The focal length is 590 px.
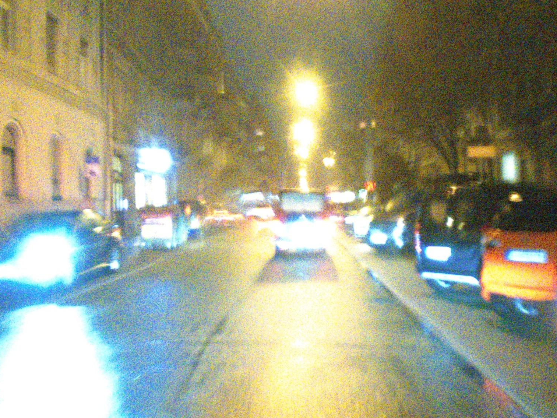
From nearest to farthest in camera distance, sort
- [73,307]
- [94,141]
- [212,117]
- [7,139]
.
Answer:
[73,307]
[7,139]
[94,141]
[212,117]

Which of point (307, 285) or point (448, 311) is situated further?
point (307, 285)

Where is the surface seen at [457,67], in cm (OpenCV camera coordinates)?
(614, -465, 2009)

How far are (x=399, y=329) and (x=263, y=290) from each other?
3.78 m

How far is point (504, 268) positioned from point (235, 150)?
195 ft

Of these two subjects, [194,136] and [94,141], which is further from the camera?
[194,136]

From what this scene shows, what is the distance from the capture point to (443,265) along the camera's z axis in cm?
956

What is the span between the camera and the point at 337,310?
900cm

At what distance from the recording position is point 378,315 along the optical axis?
28.2 feet

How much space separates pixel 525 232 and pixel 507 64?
1449cm

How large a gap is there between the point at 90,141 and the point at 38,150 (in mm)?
2933

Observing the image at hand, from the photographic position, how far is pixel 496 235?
7.42 m

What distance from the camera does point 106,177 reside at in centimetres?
2151

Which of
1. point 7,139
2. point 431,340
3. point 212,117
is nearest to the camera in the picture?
point 431,340

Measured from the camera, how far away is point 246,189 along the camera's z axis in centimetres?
6898

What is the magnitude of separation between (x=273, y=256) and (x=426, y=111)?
39.7 feet

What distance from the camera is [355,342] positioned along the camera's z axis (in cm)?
706

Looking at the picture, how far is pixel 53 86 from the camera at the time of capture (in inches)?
770

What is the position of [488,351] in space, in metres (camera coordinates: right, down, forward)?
(2.37, 1.53, 6.60)

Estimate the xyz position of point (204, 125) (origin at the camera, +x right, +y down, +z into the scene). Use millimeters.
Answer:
(-6052, -6554, 49216)

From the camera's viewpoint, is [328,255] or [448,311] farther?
[328,255]

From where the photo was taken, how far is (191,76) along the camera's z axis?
39533 mm

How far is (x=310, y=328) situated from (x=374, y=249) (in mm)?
11047
